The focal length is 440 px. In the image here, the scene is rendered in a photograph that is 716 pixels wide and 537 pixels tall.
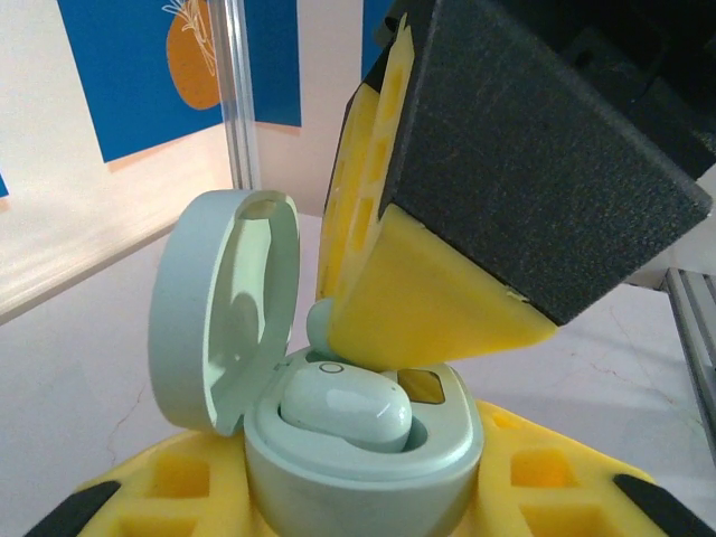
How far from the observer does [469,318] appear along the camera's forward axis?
2.87 inches

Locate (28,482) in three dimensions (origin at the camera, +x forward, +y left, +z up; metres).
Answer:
(0.334, 0.253, -0.164)

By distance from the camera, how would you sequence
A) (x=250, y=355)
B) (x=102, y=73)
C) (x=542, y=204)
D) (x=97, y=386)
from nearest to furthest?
1. (x=542, y=204)
2. (x=250, y=355)
3. (x=97, y=386)
4. (x=102, y=73)

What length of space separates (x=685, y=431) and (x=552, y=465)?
0.428 metres

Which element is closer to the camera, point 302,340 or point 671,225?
point 671,225

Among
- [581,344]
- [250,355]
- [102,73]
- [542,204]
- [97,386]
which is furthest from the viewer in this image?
[102,73]

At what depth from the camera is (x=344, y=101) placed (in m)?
0.716

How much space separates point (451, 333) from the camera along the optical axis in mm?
77

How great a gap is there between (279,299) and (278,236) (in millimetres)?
15

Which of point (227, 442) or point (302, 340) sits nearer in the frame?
point (227, 442)

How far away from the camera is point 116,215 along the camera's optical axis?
0.623m

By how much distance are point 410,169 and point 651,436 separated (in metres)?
0.435

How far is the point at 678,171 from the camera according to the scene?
2.71 inches

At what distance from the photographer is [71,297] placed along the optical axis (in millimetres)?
539

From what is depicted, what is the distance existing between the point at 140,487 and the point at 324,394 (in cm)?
2.8

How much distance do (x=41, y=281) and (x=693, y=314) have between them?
2.651 feet

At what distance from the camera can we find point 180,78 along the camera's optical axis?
67.6 centimetres

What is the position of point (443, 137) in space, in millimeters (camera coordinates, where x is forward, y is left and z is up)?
(63, -12, 19)

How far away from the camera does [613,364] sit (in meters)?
0.458

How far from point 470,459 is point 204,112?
0.783m

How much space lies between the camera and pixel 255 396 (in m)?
0.079

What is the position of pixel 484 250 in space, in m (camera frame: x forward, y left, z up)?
(0.067, -0.019, 0.003)

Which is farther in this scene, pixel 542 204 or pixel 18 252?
pixel 18 252
